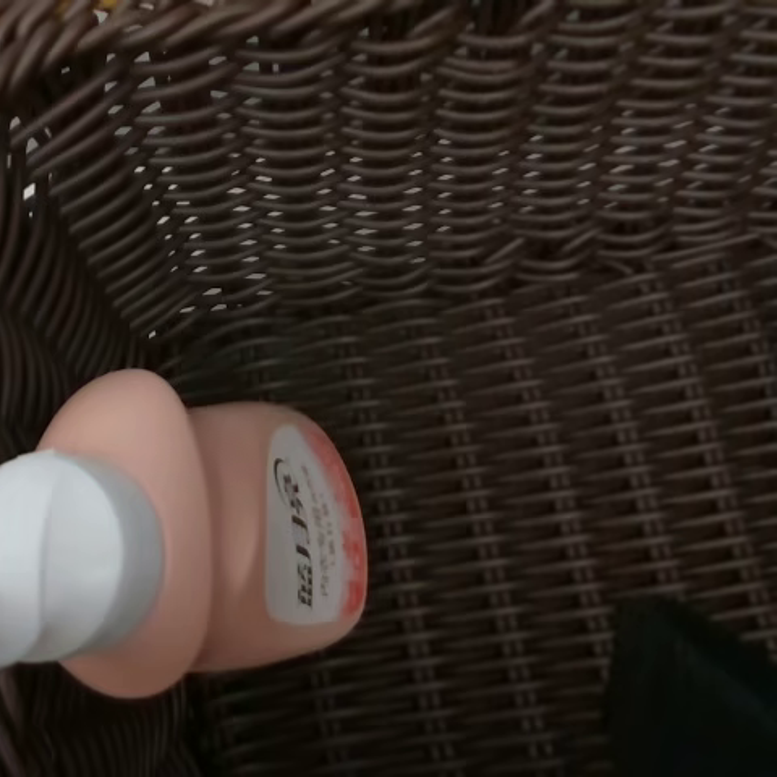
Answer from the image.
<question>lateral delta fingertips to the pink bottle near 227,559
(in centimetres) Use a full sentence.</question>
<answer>The lateral offset of the pink bottle near 227,559 from the gripper fingertips is 1 centimetre left.</answer>
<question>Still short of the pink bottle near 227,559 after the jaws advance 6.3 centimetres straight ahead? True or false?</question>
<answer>false</answer>
